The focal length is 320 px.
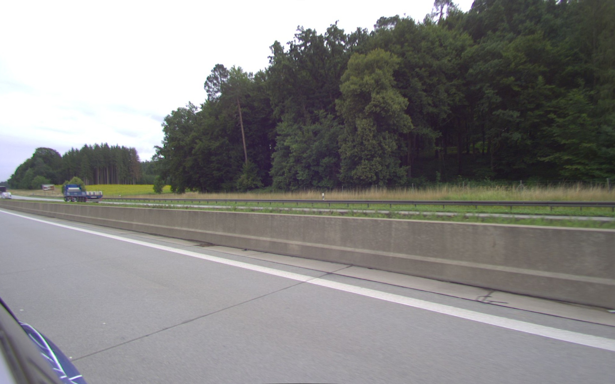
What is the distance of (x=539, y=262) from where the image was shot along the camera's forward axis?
449 cm

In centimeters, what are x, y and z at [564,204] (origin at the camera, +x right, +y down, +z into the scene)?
(1480, 77, 1806)

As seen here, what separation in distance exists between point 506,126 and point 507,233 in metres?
54.2

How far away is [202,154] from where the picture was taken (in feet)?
254

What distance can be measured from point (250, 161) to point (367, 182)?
43085 mm

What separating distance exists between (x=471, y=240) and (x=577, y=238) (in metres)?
1.29

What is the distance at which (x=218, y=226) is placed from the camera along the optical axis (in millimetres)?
9631

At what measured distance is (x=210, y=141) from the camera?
78201mm

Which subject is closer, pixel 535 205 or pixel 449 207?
pixel 535 205

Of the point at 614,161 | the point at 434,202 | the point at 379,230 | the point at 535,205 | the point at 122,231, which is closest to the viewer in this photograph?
the point at 379,230

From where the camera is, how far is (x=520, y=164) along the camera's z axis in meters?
42.9

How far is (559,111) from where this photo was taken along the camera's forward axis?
133 ft

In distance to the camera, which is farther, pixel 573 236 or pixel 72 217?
pixel 72 217

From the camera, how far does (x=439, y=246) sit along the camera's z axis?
211 inches

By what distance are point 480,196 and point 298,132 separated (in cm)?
3368

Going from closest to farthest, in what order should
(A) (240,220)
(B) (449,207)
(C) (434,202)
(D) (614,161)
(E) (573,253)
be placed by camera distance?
(E) (573,253) → (A) (240,220) → (C) (434,202) → (B) (449,207) → (D) (614,161)

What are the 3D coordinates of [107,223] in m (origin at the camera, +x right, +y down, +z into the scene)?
(-9.62, 1.57, 15.74)

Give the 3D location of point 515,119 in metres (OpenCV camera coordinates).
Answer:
(27.80, -9.05, 41.74)

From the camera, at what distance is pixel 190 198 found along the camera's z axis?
175ft

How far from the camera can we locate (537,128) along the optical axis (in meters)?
50.1

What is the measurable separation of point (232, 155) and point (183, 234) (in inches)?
2579

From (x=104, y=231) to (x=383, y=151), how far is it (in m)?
32.4

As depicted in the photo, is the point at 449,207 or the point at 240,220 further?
the point at 449,207
